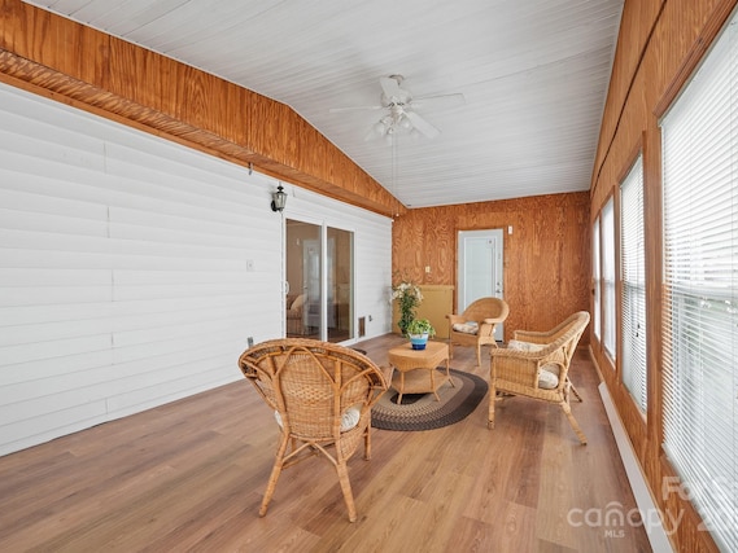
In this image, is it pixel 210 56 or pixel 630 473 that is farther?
pixel 210 56

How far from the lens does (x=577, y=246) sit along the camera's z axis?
5817 millimetres

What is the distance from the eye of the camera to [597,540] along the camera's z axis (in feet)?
5.21

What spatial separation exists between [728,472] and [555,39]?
2.94 metres

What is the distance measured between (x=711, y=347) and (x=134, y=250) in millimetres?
3876

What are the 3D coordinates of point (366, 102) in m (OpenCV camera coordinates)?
(-0.02, -1.85, 3.71)

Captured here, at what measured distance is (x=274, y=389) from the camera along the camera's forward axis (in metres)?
1.81

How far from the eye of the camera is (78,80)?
8.06 ft

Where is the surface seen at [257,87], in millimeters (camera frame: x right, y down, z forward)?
(-1123, -1919, 3569)

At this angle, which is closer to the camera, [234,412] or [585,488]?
[585,488]

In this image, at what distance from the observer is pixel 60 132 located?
108 inches

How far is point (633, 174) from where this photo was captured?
2.28 m

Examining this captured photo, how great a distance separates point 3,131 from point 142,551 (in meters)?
2.82

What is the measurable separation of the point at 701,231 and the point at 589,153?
13.1 feet

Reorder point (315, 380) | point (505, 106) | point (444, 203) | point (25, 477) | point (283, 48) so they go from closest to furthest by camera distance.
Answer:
point (315, 380)
point (25, 477)
point (283, 48)
point (505, 106)
point (444, 203)

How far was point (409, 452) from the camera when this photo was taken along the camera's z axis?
241cm

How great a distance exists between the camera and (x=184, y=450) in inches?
100

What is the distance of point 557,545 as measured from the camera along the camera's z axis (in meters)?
1.56

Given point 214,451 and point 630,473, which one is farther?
point 214,451

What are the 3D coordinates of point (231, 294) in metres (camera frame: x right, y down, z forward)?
(-1.57, 0.21, 4.06)

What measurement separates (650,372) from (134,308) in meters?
3.83

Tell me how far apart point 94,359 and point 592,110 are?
5239mm

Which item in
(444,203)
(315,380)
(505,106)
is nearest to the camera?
(315,380)
